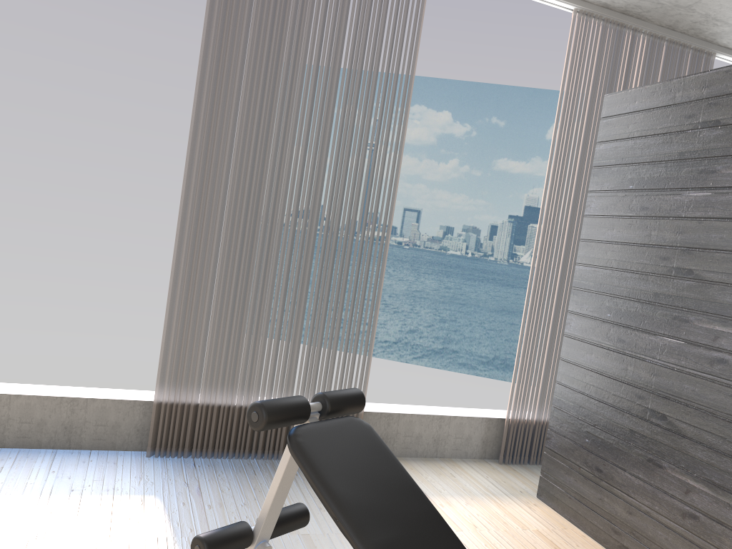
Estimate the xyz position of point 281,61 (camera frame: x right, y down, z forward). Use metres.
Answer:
(-0.42, -1.06, 3.16)

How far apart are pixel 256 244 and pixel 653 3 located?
2.57 metres

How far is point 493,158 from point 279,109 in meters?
29.9

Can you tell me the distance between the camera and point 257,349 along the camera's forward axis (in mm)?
3280

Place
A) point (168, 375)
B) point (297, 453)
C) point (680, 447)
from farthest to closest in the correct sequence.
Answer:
point (168, 375) > point (680, 447) > point (297, 453)

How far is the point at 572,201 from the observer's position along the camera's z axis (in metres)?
3.84

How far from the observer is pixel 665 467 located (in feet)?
8.62

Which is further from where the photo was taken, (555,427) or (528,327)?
(528,327)

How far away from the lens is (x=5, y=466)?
280cm

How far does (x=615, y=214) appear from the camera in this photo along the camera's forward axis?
3.08 metres

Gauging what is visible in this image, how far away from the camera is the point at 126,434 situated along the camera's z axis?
3167mm

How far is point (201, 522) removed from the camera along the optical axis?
2556 millimetres

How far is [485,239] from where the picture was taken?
105 feet

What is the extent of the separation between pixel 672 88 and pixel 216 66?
83.3 inches

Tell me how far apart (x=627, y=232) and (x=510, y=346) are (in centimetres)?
2989

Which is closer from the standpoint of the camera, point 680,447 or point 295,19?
point 680,447

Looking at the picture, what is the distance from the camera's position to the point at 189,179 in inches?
121

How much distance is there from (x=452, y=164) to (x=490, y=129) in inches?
100.0

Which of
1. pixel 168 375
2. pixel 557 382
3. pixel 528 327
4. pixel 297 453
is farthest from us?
pixel 528 327

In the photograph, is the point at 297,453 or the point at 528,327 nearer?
the point at 297,453

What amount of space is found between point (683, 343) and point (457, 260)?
98.2 feet

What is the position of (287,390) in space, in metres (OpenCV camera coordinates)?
(-0.42, 0.62, 3.38)

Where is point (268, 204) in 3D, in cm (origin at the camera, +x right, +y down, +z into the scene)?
(-50, -35, 323)
